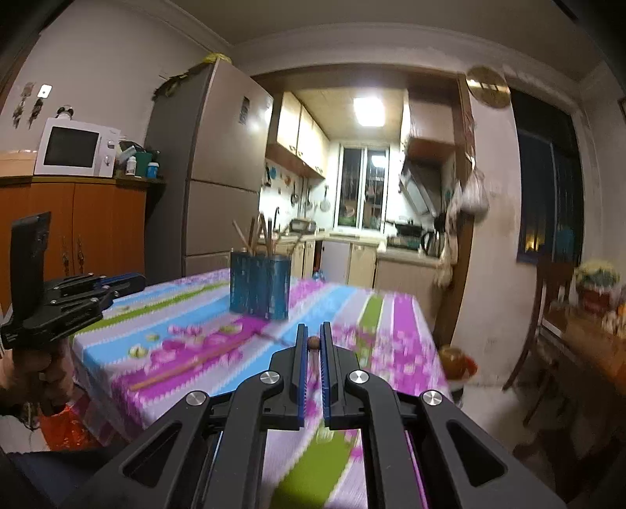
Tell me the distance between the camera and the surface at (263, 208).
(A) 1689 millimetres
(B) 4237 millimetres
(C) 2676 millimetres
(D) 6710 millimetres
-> C
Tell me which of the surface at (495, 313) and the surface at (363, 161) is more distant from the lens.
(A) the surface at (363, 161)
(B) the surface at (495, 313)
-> A
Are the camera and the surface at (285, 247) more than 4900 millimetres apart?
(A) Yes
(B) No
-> B
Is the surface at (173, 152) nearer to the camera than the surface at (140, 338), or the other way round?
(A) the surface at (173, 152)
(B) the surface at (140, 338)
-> B
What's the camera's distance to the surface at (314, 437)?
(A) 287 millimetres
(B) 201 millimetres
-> B
